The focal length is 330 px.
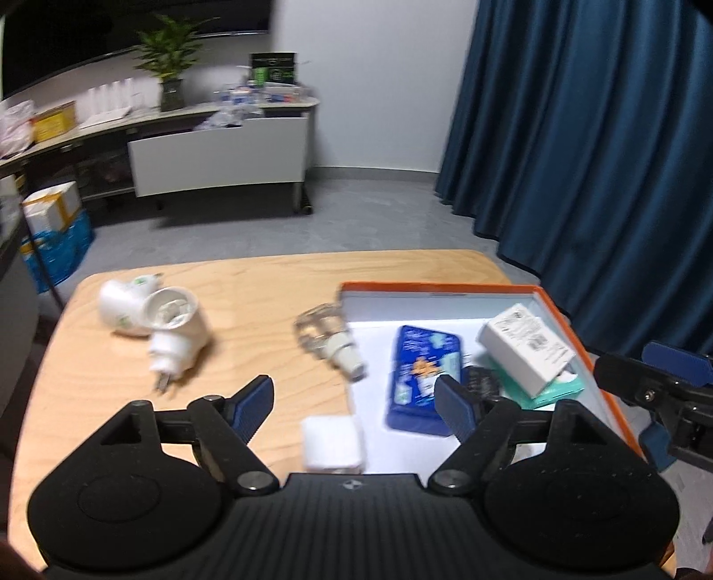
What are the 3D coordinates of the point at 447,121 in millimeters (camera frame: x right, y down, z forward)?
(456, -911, 1423)

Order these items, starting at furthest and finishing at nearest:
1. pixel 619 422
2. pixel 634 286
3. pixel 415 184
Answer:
pixel 415 184
pixel 634 286
pixel 619 422

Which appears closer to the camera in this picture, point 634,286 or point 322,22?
point 634,286

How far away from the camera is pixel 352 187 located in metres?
1.493

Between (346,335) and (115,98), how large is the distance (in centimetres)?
143.6

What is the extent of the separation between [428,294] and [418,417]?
126mm

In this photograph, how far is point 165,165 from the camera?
0.856 metres

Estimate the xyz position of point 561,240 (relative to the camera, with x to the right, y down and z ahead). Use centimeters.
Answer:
(69.2, -21.9, 94.8)

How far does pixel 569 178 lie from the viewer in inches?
34.32

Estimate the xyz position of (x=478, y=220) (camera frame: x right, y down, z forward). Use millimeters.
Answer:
(507, -352, 1272)

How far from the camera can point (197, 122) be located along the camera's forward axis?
0.890 m

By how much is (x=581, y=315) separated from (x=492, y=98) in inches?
34.88

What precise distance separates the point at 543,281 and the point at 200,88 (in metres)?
1.537

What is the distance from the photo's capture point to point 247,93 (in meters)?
0.949

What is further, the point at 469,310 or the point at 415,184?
the point at 415,184

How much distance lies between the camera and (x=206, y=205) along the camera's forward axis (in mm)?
1217

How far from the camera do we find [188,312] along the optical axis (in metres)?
0.234

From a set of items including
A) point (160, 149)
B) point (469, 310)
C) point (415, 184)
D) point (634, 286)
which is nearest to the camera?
point (469, 310)

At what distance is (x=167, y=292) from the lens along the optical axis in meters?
0.242

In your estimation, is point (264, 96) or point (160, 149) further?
point (264, 96)

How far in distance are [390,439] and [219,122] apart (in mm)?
1026

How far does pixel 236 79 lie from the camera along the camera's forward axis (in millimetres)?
1081

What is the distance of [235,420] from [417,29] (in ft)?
5.283
